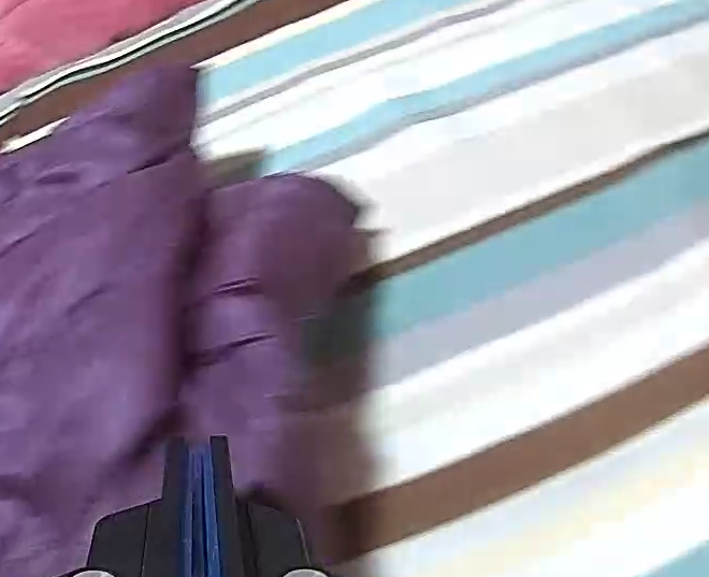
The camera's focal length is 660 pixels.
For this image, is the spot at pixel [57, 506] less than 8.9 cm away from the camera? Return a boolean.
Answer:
False
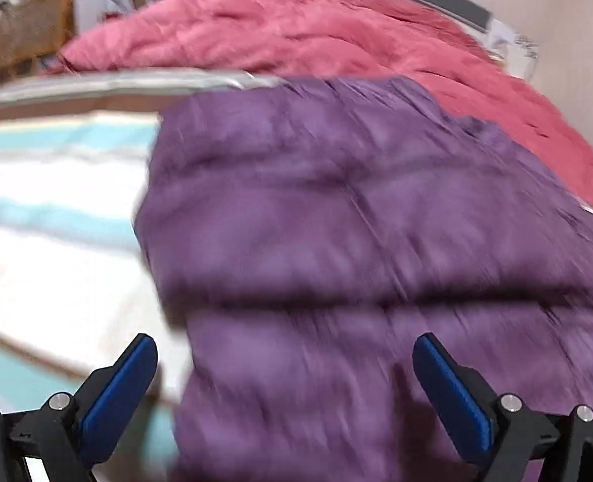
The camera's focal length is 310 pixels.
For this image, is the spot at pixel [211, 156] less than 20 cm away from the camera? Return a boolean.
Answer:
True
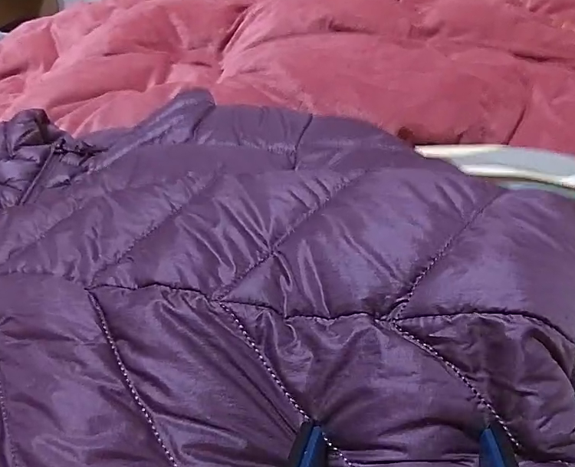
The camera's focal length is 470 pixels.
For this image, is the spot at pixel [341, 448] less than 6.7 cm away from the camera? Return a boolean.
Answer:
False
